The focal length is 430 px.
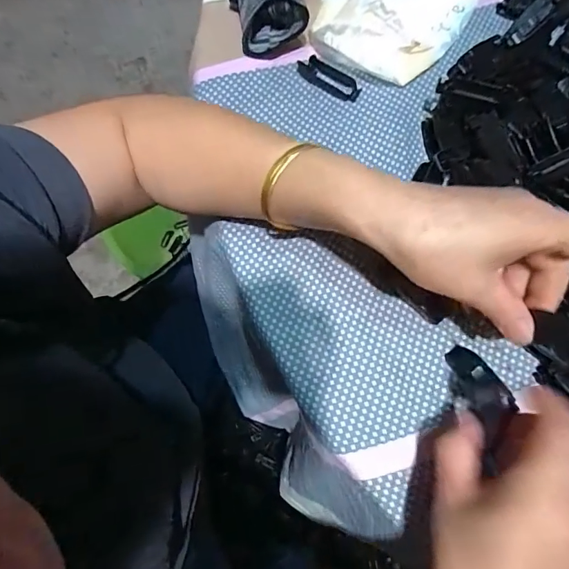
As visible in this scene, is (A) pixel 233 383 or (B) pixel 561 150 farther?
(A) pixel 233 383

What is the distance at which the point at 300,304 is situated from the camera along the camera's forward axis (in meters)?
0.31

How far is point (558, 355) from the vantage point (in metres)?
0.29

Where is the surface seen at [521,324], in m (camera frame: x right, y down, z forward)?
(0.127, 0.022, 0.236)

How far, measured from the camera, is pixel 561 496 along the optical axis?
19.6 centimetres

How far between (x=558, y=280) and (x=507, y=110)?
0.14m

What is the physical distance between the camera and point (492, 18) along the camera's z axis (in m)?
0.39

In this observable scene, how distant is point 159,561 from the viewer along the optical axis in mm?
314

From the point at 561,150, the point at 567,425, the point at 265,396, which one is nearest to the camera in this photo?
the point at 567,425

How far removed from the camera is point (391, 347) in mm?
304

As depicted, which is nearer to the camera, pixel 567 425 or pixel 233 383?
pixel 567 425

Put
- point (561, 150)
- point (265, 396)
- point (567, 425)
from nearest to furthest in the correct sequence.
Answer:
1. point (567, 425)
2. point (561, 150)
3. point (265, 396)

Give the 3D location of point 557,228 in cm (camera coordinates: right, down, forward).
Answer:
(12.9, -2.6, 20.9)

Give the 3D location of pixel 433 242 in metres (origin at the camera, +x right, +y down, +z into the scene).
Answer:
(0.072, -0.021, 0.213)

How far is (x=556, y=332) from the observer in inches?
11.32

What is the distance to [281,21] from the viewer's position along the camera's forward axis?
36.7 cm

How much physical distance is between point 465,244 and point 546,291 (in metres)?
0.07

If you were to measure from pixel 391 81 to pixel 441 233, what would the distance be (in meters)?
0.21

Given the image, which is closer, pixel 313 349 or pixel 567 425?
pixel 567 425

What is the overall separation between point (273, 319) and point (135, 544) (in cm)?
19.0

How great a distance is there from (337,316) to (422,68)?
22.2 centimetres

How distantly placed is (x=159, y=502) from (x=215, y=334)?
0.20 m

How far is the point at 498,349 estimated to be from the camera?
0.30m
